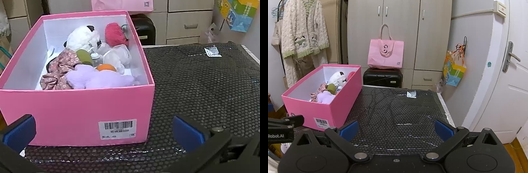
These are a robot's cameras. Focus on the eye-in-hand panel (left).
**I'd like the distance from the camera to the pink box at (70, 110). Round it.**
0.26 meters.

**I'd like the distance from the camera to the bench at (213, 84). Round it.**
0.40 meters.

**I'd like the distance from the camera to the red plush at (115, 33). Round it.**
0.46 meters.

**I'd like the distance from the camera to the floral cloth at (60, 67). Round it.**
0.39 meters.

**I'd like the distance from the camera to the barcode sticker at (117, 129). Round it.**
0.28 meters.

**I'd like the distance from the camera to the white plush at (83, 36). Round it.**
0.45 meters.

